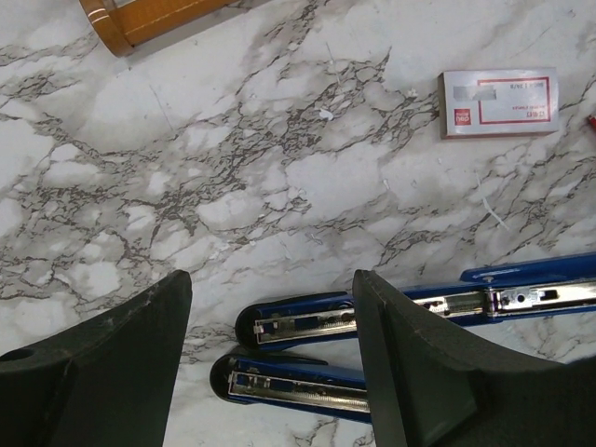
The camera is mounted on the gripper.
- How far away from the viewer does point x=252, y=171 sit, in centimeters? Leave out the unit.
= 24.9
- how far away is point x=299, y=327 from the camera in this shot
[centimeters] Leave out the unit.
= 22.1
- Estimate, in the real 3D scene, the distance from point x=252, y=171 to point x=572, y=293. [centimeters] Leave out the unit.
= 19.5
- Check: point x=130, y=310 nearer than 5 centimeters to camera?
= Nope
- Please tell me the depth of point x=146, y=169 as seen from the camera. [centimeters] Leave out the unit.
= 24.8
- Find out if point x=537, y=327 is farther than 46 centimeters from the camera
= Nope
